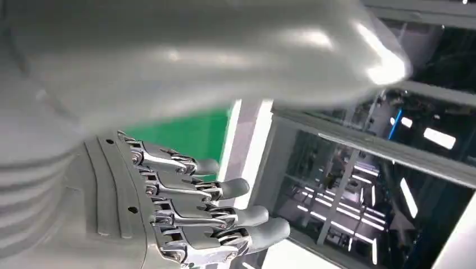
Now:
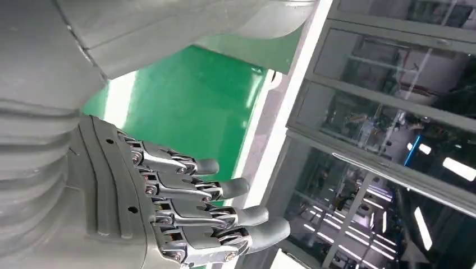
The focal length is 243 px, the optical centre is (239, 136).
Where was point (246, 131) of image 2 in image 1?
[229, 121]
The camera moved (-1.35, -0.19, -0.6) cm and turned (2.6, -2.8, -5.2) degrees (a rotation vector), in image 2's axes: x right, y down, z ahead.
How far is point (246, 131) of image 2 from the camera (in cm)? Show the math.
In image 1: (229, 121)
Lens distortion: small
With the camera's turn undone = (229, 121) rotated by (-2.6, 2.8, 5.2) degrees = (242, 132)
Parallax in x = 242 − 246 = -4 px, too small to triangulate
Depth ≈ 85.8 cm
